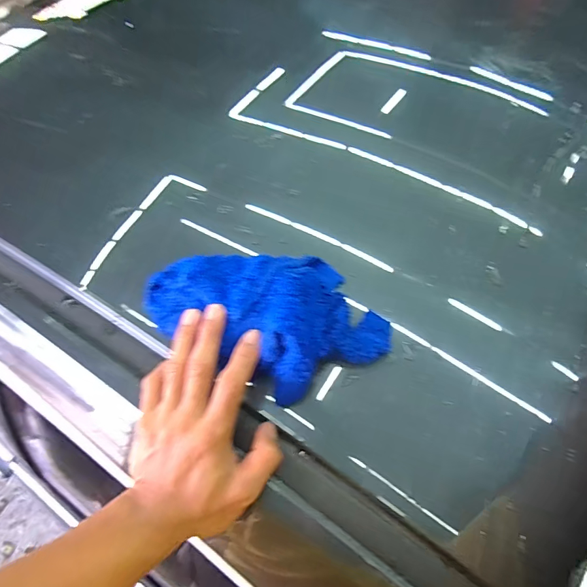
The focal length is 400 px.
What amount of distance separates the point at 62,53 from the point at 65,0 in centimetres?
13.8

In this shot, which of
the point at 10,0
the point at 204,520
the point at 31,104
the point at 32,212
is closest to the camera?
the point at 204,520

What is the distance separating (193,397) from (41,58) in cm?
120.4

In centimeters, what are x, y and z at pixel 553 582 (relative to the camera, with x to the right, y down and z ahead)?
(21.2, 23.5, 32.2)

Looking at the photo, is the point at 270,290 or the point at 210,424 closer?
the point at 210,424

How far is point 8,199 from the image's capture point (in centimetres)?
117.4

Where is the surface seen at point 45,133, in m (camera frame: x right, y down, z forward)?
(-0.734, -0.475, 1.171)

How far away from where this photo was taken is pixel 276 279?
1.111ft

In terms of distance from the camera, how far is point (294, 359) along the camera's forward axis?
306 mm

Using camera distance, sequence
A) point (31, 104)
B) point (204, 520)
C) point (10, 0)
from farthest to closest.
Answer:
point (31, 104), point (10, 0), point (204, 520)

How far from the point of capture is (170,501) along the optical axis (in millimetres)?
300

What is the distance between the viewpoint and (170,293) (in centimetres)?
36.9

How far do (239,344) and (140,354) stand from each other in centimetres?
12.6

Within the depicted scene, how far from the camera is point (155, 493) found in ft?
1.004

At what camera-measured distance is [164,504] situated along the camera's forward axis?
300 mm

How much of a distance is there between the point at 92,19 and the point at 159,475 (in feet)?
4.164

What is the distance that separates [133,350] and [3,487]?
188.9cm

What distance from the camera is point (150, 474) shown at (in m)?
0.315

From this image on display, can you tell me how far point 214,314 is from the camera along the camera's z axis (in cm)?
33.4

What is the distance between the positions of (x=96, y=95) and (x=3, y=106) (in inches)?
10.12

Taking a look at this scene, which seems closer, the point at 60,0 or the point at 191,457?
the point at 191,457

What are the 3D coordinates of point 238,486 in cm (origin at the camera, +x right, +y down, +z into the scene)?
(-4.1, 14.6, 29.9)

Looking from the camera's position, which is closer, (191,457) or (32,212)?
(191,457)
